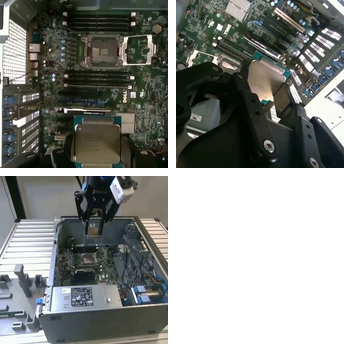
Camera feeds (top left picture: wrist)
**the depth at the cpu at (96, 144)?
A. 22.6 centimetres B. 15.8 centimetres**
B.

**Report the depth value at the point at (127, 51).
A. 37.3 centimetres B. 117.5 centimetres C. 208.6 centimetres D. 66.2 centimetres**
A.

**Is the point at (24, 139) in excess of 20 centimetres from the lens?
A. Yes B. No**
A.

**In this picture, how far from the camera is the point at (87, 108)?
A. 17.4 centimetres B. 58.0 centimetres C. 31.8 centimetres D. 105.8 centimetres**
C.

